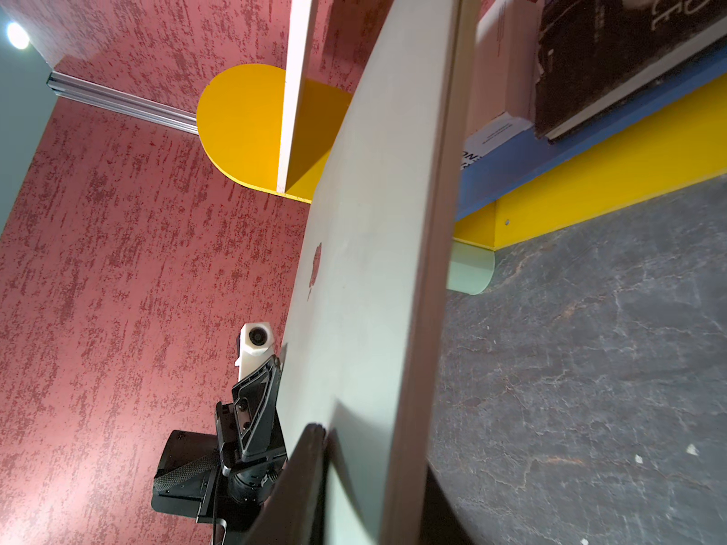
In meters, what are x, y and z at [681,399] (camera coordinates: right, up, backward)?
(0.300, -0.112, -0.302)

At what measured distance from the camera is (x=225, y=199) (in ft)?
2.45

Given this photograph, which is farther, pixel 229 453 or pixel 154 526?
pixel 154 526

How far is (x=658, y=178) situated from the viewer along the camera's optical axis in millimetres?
344

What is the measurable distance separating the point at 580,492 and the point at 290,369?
1.249 feet

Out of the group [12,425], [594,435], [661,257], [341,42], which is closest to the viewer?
[661,257]

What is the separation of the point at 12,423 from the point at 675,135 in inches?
43.27

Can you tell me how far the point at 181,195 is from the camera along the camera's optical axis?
71.6 cm

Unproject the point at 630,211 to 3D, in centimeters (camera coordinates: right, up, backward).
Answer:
(31.6, 6.8, -37.2)

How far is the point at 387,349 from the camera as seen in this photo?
0.07 meters

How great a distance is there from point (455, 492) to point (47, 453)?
777mm

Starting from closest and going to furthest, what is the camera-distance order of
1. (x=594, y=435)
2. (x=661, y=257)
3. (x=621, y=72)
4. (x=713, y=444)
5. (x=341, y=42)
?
(x=621, y=72)
(x=713, y=444)
(x=661, y=257)
(x=594, y=435)
(x=341, y=42)

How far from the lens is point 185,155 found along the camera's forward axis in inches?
28.87

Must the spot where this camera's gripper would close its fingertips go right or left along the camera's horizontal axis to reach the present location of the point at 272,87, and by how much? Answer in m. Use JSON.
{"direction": "left", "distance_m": 0.144}

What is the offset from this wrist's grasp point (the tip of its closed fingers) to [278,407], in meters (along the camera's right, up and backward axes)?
(-0.068, -0.055, -0.155)

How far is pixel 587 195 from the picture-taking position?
1.370 ft

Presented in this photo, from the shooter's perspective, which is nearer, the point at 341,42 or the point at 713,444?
the point at 713,444

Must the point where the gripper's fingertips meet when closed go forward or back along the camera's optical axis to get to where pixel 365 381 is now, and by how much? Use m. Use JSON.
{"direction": "back", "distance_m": 0.021}

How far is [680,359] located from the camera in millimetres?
307

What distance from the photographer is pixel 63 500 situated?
567 millimetres

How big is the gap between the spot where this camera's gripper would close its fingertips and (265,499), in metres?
0.32

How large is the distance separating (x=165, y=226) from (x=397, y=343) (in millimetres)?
795

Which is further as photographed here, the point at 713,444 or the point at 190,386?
the point at 190,386

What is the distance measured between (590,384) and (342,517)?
16.80 inches

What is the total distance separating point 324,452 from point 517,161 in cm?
36.7

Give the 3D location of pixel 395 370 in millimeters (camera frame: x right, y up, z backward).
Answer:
(6, -18, -62)

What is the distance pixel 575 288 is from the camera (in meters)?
0.42
